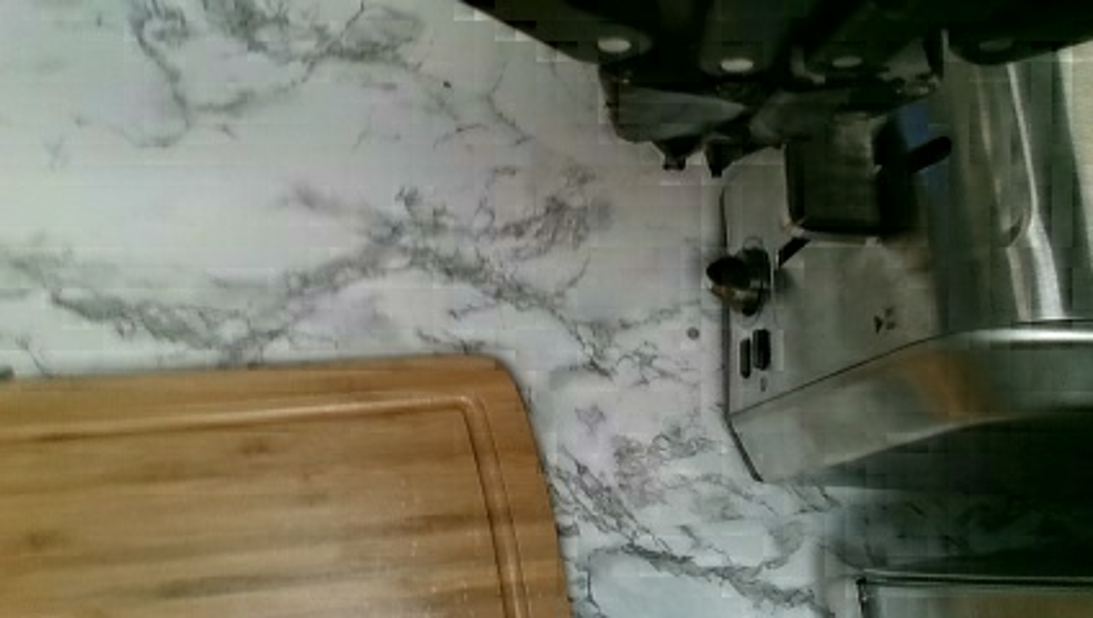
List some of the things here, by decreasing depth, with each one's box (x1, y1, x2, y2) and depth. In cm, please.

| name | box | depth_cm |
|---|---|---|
| wooden cutting board | [0, 358, 570, 618] | 31.8 |
| stainless steel toaster | [706, 46, 1093, 492] | 22.5 |

